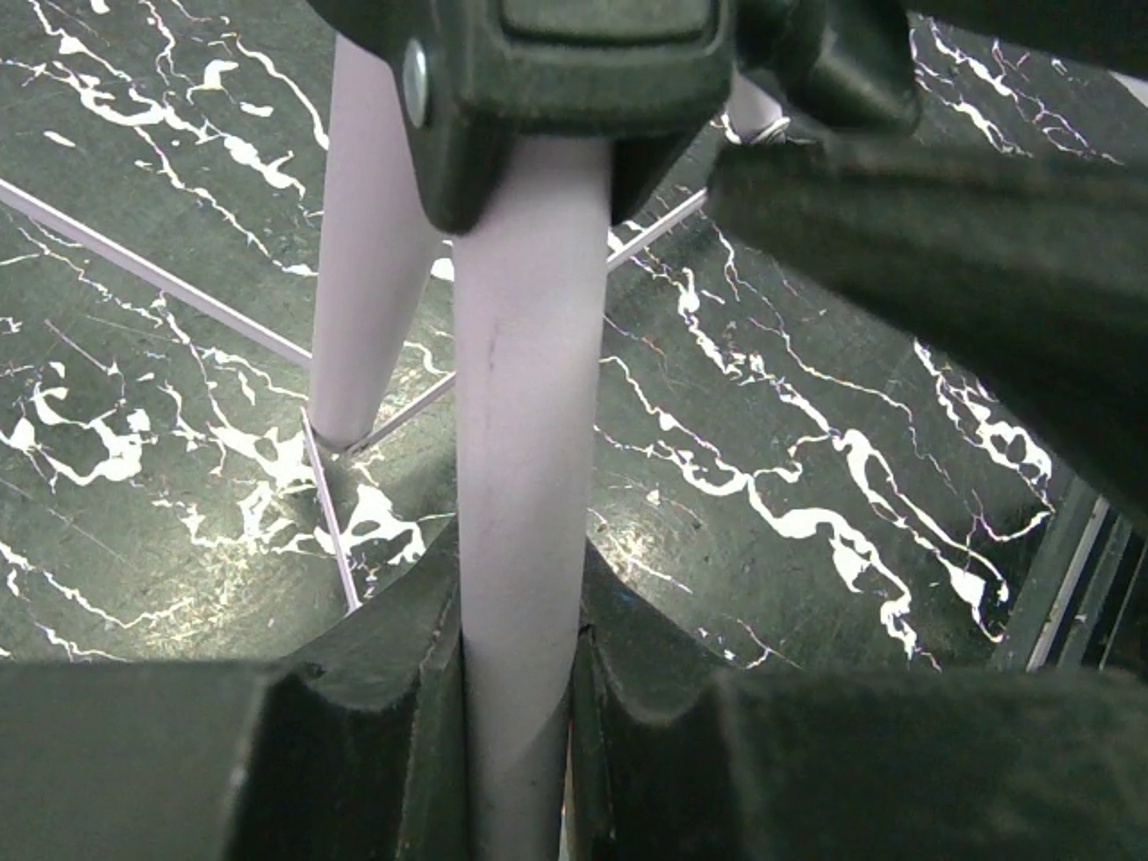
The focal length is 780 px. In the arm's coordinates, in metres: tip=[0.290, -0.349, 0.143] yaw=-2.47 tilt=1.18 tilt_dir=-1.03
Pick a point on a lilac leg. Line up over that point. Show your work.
Lilac leg: pixel (530, 268)
Spot straight below the gripper: (517, 530)
Error right in the picture ≈ -0.025 m
Error up in the picture ≈ 0.005 m
Picture right, in the arm's axes = (cos(yaw), sin(yaw)) = (cos(-2.47), sin(-2.47)) = (-0.783, -0.622)
Picture up, in the arm's axes = (-sin(yaw), cos(yaw)) = (0.622, -0.783)
Move = error right × picture right + error up × picture up = -0.025 × (-0.783, -0.622) + 0.005 × (0.622, -0.783) = (0.023, 0.012) m
New position = tip + move = (0.290, -0.349) + (0.023, 0.012) = (0.313, -0.337) m
Length of the move = √(0.023² + 0.012²) = 0.026 m
Lined up before the move (within 0.02 m)? 0.026 ≥ 0.02, so no
